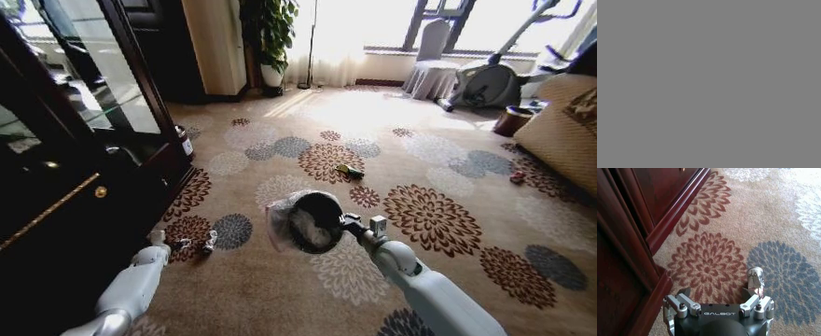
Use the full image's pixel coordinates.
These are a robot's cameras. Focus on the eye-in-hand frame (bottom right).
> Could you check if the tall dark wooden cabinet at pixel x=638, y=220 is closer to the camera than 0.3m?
No.
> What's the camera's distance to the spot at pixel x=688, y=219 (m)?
0.564m.
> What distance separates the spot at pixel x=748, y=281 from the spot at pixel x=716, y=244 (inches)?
7.3in.
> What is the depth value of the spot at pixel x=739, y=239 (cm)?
49.0cm.
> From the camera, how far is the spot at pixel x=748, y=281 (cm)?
35.1cm.
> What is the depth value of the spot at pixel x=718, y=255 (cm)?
45.0cm.
